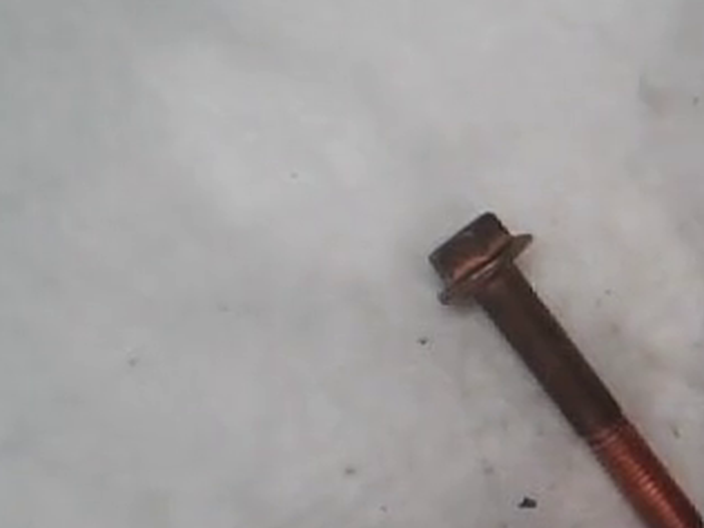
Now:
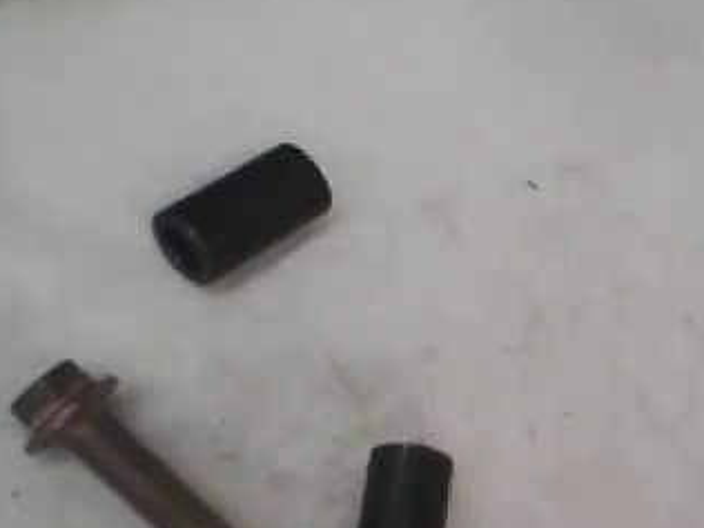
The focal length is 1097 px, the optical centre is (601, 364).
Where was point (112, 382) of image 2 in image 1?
[526, 239]
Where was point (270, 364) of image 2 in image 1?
[654, 238]
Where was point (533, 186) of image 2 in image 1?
out of view
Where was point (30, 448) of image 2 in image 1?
[443, 298]
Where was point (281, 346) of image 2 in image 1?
[665, 220]
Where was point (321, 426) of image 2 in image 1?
[697, 310]
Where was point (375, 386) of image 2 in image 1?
out of view
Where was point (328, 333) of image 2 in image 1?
out of view
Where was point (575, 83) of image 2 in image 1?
out of view
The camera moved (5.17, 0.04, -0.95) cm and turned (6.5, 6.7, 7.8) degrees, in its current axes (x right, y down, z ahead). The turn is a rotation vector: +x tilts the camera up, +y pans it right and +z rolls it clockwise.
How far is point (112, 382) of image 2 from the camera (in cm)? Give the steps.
In image 1: (526, 239)
Lens distortion: small
Without the rotation = (526, 239) rotated by (-6.5, -6.7, -7.8) degrees = (389, 383)
Shift in x = 389 − 112 = 277 px
Pixels from centre = 389 − 601 = -212 px
Depth = (focal length × move right − pixels from centre × move ahead) / shift = (1097 × 5.17 − (-212) × (-0.95)) / 277 = (5671.49 − 201.4) / 277 = 5470.09 / 277 = 19.7 cm
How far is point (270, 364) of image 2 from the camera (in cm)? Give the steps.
In image 1: (654, 238)
Lens distortion: small
Without the rotation = (654, 238) rotated by (-6.5, -6.7, -7.8) degrees = (517, 365)
Shift in x = 517 − 270 = 247 px
Pixels from centre = 517 − 601 = -84 px
Depth = (focal length × move right − pixels from centre × move ahead) / shift = (1097 × 5.17 − (-84) × (-0.95)) / 247 = (5671.49 − 79.8) / 247 = 5591.69 / 247 = 22.6 cm
